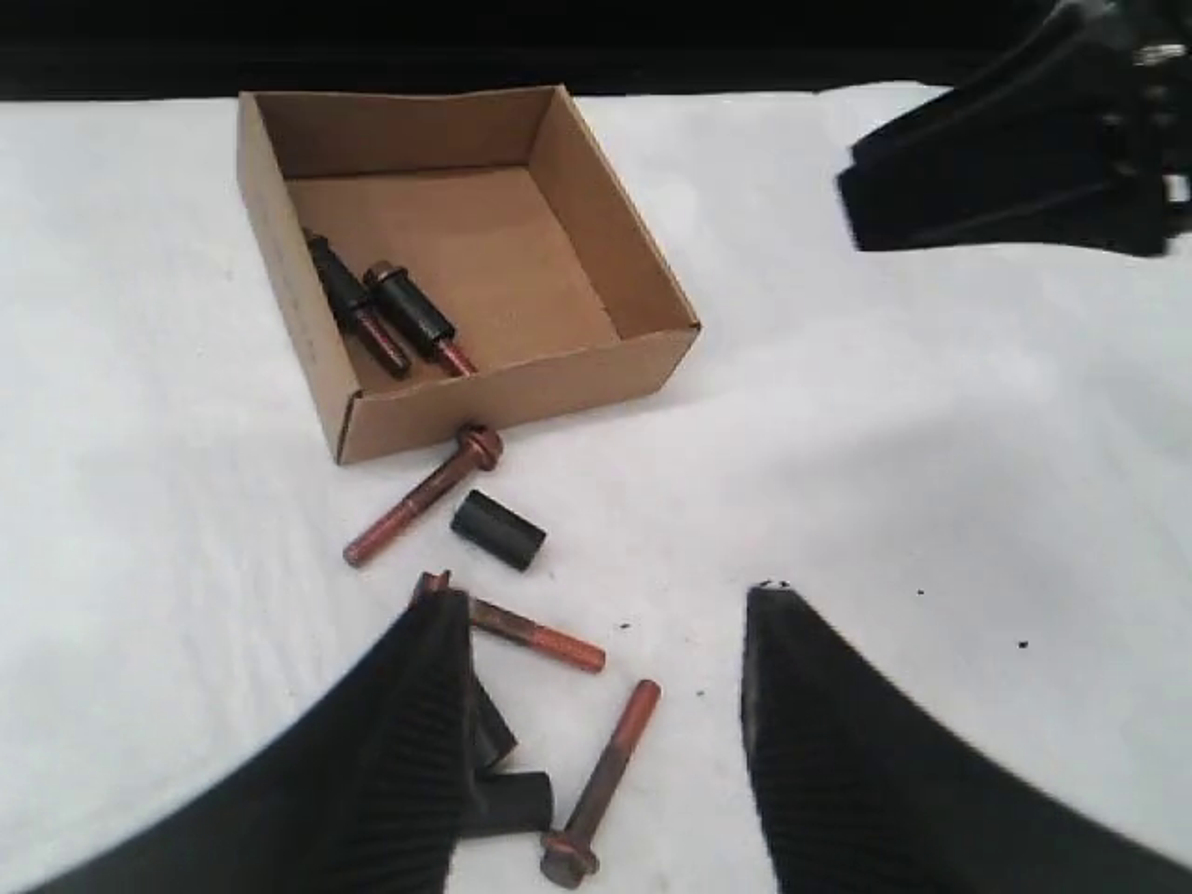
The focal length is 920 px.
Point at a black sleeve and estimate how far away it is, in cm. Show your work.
Position in the image: (496, 533)
Endpoints: (458, 507), (536, 554)
Apparent size = √((536 - 458)² + (554 - 507)²) = 91 px
Actual size ≈ 3.4 cm
Depth = focal length · actual size / apparent size = 920 · 3.4 / 91 = 34.4 cm
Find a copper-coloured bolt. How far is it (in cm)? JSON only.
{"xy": [537, 637], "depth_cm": 32.8}
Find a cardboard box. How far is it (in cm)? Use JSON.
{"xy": [503, 382], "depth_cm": 34.9}
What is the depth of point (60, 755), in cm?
27.2
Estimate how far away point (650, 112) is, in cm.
54.2
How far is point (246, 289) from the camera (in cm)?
38.3
